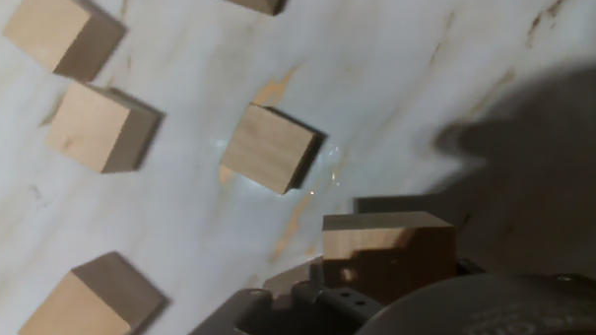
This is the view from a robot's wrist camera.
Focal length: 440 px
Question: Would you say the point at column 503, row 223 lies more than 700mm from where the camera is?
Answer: No

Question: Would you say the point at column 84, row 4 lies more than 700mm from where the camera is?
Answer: No

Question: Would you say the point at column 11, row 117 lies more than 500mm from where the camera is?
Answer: No

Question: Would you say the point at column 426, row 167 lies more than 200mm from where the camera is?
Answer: Yes

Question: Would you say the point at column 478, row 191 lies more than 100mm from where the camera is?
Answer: Yes

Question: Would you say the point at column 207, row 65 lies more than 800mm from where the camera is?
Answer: No

